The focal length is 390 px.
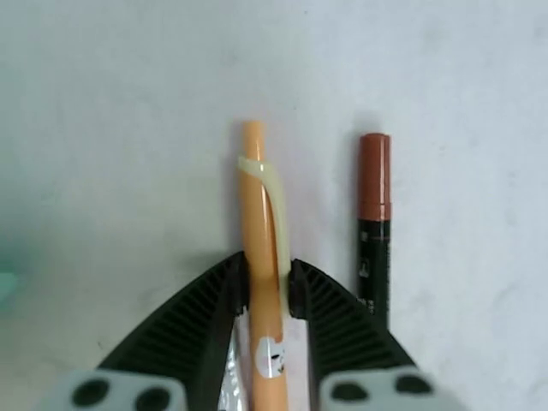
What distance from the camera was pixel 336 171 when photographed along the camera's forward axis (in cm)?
14.4

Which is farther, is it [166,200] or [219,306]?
[166,200]

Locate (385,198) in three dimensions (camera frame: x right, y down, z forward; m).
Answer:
(0.037, -0.003, 0.139)

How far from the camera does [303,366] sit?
155 mm

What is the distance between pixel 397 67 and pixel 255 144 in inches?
2.29

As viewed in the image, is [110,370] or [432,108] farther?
[432,108]

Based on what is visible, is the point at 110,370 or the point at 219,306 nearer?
the point at 110,370

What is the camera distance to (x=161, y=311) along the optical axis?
10.0 centimetres

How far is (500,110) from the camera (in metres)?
0.144

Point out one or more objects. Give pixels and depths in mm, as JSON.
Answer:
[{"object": "brown-capped marker", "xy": [375, 214], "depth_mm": 139}, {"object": "orange pen", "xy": [261, 257], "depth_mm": 129}]

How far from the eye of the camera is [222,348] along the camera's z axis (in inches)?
4.10

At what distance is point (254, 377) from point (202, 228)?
0.056m

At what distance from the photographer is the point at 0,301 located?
14.2 cm

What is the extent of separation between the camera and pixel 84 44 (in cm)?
13.0

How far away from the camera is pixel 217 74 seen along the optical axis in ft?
0.443

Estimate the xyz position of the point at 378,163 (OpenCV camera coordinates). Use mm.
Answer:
(34, -15, 136)

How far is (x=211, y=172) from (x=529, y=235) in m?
0.127

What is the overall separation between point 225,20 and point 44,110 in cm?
6.9
